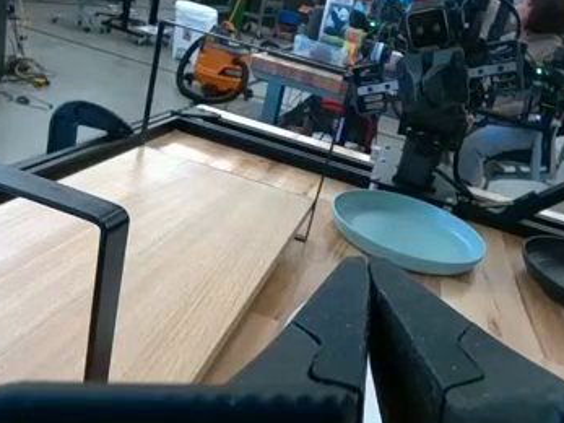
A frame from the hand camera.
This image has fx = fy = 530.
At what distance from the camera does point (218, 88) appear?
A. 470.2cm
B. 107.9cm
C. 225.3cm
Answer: A.
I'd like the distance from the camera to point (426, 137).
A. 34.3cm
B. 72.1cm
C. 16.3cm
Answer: B.
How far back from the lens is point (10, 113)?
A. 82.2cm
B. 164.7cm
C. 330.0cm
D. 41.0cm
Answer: C.
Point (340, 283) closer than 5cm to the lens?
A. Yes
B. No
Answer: B.
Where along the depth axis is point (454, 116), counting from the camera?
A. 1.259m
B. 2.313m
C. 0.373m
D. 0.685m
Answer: D.
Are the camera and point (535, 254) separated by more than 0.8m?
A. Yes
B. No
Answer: B.
